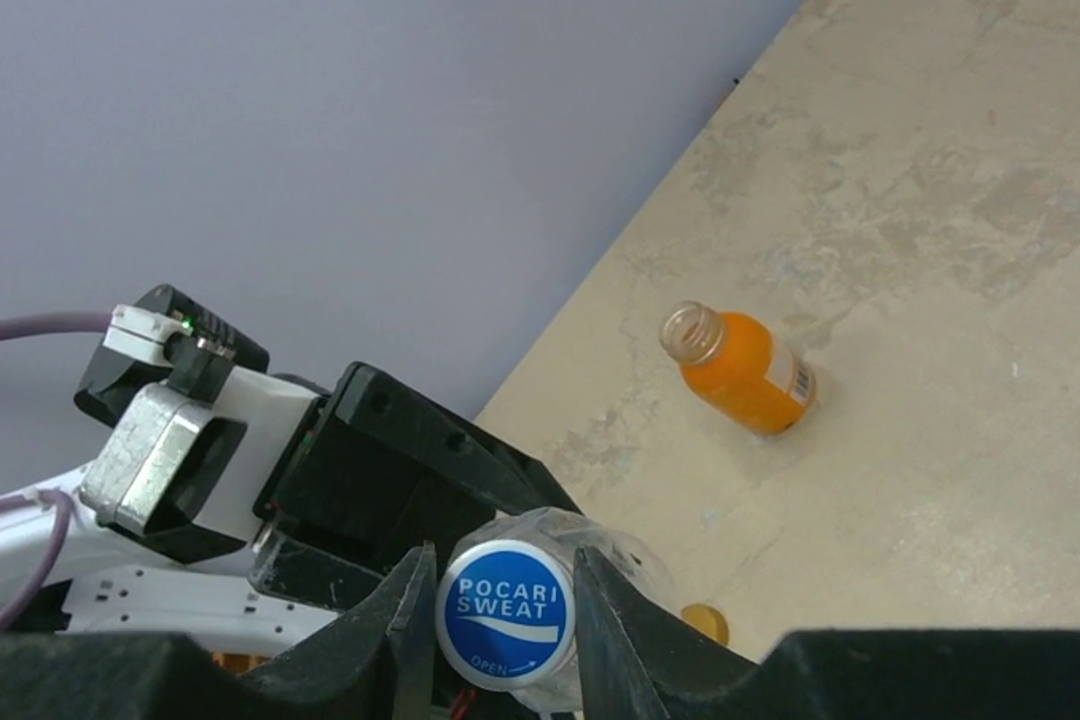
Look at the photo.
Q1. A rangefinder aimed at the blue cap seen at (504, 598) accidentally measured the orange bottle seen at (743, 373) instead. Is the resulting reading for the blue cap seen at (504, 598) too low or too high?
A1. Too high.

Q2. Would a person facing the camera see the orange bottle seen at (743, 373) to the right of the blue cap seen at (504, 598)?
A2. No.

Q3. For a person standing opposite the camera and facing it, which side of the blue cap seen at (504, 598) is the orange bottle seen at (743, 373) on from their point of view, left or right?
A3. Left.

